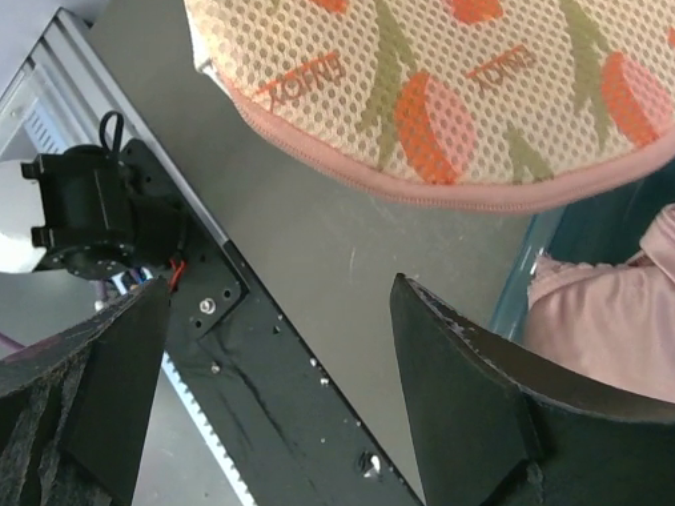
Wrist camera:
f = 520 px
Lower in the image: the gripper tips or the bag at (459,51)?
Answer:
the gripper tips
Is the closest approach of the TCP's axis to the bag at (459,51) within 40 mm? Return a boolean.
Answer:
false
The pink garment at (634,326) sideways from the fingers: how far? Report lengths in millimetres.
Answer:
right 142 mm
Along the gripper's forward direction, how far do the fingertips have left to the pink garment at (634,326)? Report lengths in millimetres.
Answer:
about 20 mm
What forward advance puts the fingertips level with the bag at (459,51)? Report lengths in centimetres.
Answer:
about 4 cm
